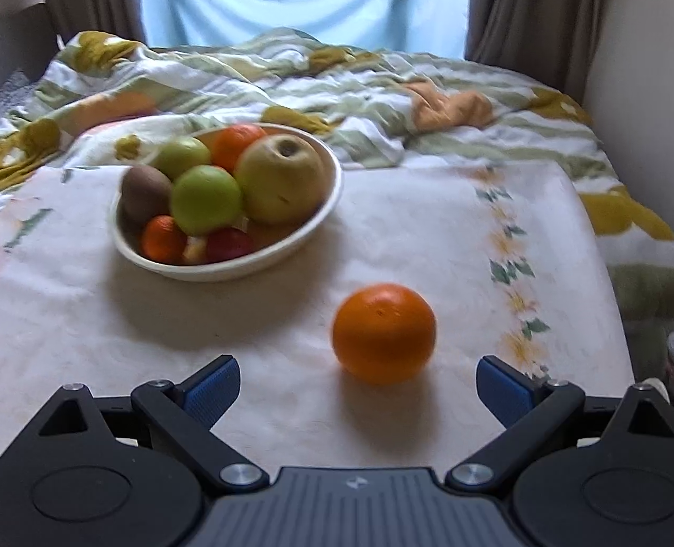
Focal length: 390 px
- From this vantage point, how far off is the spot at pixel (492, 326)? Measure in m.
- I'd say 0.249 m.
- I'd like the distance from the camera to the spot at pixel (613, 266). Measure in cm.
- Its depth is about 42.1 cm.
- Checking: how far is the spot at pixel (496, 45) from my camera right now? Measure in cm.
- Roughly 110.4 cm from the viewpoint.
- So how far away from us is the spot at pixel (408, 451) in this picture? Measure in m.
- Roughly 0.197 m.
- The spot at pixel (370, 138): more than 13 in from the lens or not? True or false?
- True
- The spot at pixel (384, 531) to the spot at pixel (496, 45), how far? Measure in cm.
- 143.7 cm or so.
